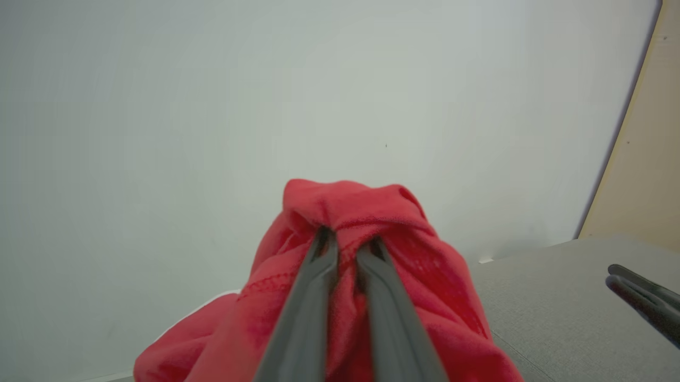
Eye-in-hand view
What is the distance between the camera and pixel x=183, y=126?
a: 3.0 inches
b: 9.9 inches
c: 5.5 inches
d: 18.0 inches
d: 18.0 inches

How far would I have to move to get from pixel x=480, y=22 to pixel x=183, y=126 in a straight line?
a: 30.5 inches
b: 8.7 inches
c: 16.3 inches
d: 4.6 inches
a: 30.5 inches

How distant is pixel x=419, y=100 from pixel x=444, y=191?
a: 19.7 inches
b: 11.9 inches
b: 11.9 inches

